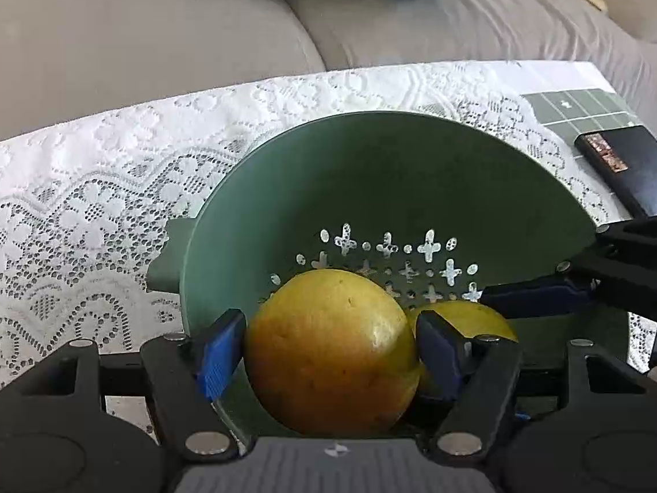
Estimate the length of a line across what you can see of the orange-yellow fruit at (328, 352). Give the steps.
Real span: about 5.6 cm
Endpoints: (244, 352), (417, 352)
Apparent span = 417 - 244 = 173 px
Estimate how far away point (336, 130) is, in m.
0.223
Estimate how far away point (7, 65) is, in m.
0.360
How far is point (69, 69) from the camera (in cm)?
36.4
